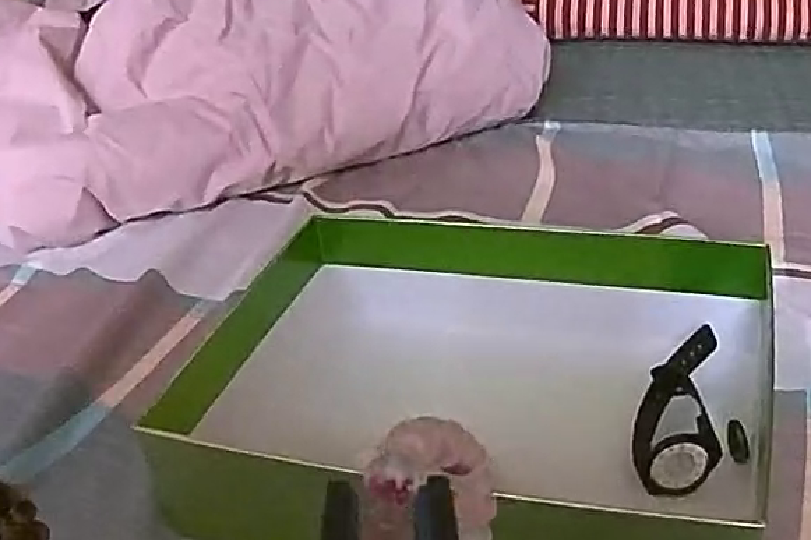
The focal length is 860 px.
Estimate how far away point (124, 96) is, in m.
0.74
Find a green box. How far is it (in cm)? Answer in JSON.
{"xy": [447, 320], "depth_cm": 51.9}
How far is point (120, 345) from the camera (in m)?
0.56
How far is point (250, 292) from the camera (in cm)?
46.6
